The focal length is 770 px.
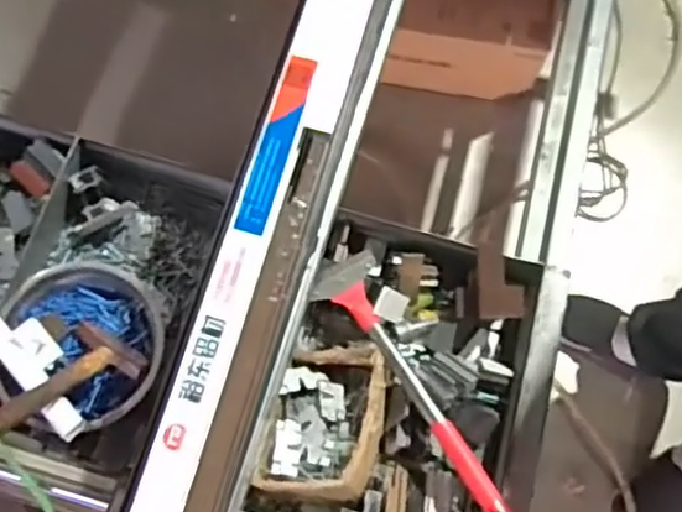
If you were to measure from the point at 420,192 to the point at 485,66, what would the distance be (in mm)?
319

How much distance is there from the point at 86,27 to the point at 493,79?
2.949 feet

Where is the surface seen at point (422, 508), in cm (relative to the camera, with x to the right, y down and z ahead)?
(9.5, 29.6, 90.9)

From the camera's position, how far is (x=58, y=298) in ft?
3.19

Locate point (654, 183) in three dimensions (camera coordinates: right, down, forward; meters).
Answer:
(0.663, -0.154, 1.643)

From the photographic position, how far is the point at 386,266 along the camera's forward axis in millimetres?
1042

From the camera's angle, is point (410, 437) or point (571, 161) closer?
point (410, 437)

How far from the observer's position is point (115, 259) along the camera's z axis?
3.396 feet

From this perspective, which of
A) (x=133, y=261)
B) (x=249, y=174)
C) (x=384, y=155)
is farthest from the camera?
(x=384, y=155)

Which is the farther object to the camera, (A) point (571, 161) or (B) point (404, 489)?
(A) point (571, 161)

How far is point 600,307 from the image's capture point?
148.5cm

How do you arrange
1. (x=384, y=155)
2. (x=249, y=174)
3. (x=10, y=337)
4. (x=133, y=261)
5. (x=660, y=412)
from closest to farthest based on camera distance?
(x=249, y=174) < (x=10, y=337) < (x=133, y=261) < (x=660, y=412) < (x=384, y=155)

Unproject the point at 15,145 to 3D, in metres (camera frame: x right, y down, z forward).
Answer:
(-0.453, -0.154, 1.061)

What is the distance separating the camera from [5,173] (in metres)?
1.06

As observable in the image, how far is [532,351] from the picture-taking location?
3.086ft

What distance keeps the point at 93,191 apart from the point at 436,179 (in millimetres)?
822

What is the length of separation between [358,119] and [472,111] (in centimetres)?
98.2

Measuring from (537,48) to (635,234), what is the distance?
0.44 m

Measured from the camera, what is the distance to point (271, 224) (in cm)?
56.7

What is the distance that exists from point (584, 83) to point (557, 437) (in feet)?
2.25

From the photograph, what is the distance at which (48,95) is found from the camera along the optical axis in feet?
5.43

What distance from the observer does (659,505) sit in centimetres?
144.5

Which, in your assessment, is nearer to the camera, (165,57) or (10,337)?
(10,337)
